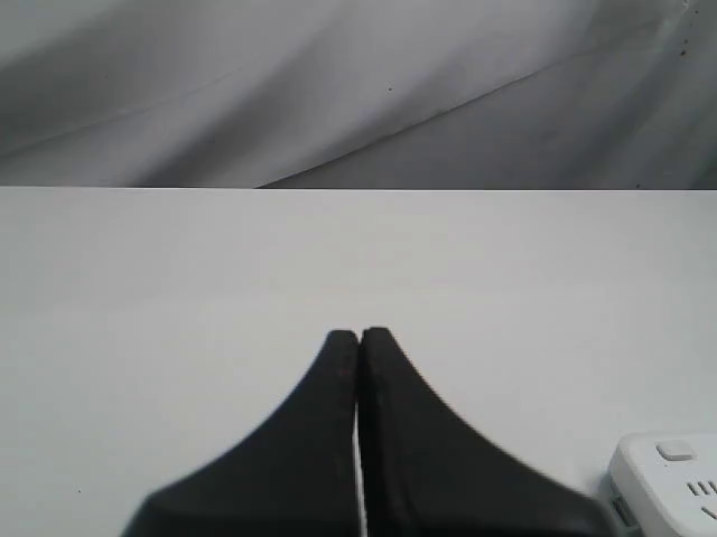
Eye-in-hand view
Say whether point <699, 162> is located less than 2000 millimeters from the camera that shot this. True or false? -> true
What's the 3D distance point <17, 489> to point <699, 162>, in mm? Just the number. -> 1184
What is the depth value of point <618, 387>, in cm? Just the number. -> 39.3
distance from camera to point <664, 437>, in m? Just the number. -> 0.318
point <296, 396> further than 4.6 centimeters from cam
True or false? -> true
